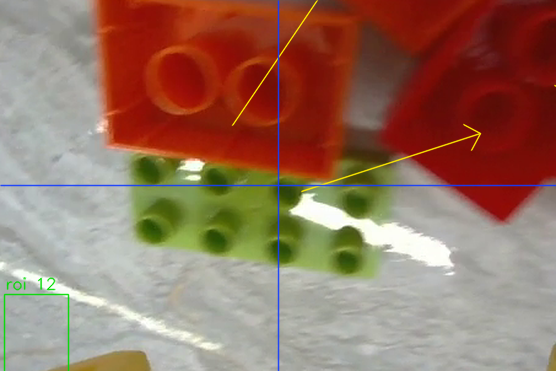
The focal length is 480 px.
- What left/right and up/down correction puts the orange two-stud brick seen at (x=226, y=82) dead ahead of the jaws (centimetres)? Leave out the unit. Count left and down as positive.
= [2.4, -5.1]
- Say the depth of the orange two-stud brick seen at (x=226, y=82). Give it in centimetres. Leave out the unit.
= 9.4
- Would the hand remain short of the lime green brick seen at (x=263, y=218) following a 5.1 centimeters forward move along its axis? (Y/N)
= N.
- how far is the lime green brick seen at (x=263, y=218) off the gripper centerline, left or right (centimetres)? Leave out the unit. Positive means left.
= 2.0
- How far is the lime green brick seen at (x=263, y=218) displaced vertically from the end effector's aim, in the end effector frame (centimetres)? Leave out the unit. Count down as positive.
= -1.7
